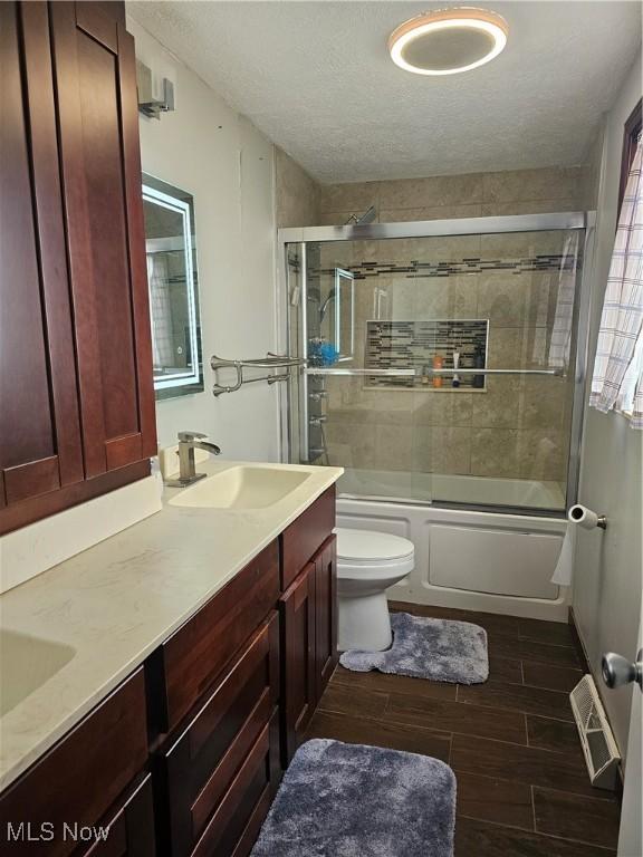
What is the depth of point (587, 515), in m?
2.049
